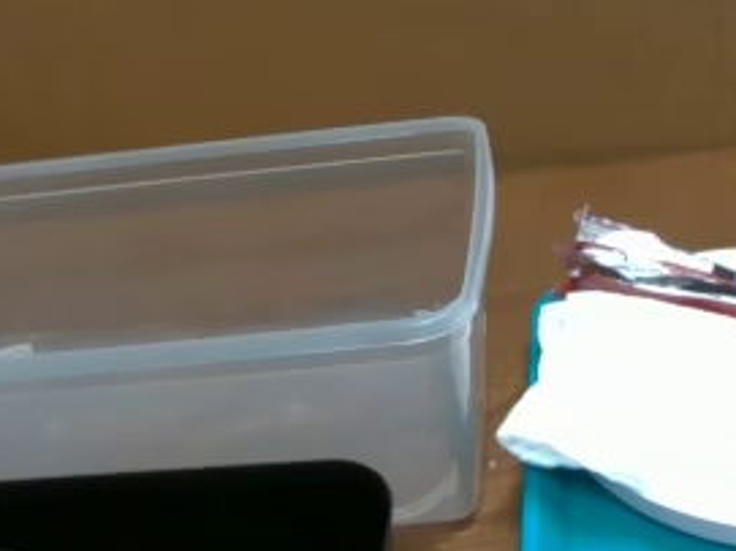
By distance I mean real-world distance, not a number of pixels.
how far between the point at 180,28 and the point at 425,232
A rough figure will do.
259 millimeters.
Find the real distance, not the image one, between the point at 465,329 and the point at 495,69. A rough figure will do.
342 millimeters.
Which one is farther, camera-wise: the point at 180,28 or the point at 42,397?
The point at 180,28.
